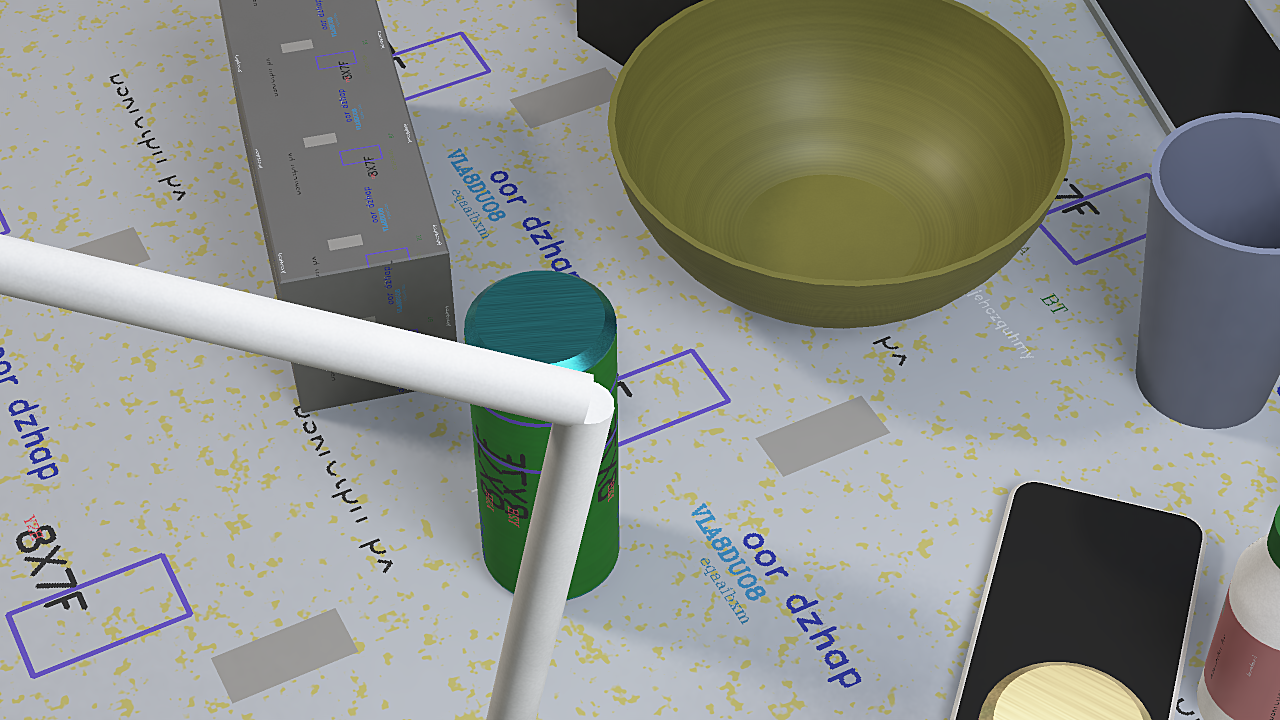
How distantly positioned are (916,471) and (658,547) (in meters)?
0.11

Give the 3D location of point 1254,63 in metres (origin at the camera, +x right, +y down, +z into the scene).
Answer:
(0.288, -0.139, 1.076)

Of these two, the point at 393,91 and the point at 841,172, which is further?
the point at 841,172

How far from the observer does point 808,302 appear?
2.965 ft

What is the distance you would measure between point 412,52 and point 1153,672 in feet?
1.54

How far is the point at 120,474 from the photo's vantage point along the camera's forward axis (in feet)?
3.02

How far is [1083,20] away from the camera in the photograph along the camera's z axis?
1.11 m

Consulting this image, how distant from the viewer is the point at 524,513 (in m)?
0.83

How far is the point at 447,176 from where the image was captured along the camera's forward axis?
3.402 feet

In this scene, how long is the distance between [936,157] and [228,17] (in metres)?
0.32

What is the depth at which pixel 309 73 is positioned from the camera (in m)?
0.97

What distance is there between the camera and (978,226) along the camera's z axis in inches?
39.03

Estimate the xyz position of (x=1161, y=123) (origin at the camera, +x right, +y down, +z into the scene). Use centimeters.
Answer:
(24.0, -10.9, 105.6)

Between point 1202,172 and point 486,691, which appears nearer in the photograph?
point 486,691

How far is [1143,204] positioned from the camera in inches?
40.32

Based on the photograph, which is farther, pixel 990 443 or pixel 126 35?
pixel 126 35

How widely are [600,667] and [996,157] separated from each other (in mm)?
302
